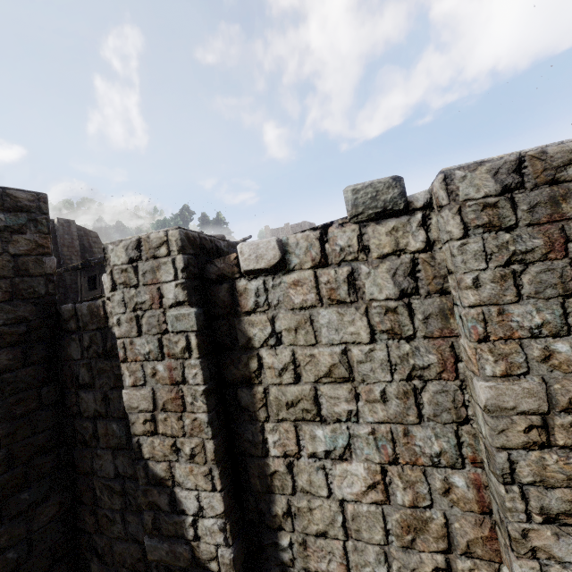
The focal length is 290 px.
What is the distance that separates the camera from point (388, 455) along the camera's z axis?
10.8ft

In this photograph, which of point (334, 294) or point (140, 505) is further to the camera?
point (140, 505)

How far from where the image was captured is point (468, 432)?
10.1ft

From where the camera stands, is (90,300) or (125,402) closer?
(125,402)

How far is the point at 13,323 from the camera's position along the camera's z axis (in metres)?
4.47

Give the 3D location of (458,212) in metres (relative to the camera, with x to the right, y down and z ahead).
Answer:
(1.63, -0.70, 2.70)

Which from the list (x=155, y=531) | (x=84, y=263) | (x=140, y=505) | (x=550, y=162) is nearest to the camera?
(x=550, y=162)

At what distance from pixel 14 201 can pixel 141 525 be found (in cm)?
551

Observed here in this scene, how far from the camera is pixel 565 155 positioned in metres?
2.46

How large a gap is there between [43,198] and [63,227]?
22505 mm

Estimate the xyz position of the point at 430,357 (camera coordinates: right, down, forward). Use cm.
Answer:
(159, 78, 316)

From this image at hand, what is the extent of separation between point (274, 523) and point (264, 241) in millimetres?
3658

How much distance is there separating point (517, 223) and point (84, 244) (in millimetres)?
29107

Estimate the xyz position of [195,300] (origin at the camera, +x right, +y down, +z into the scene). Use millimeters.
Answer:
(-1161, 189, 3660)

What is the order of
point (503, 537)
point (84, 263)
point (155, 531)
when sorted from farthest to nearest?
1. point (84, 263)
2. point (155, 531)
3. point (503, 537)

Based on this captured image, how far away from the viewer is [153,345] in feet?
12.3

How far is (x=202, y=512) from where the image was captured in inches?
141

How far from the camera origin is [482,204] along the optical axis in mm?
2645

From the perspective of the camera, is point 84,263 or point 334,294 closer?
point 334,294

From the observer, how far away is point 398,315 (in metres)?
3.24

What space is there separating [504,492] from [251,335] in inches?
118

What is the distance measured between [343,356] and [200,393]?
5.99 ft

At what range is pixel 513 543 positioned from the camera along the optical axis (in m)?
2.64
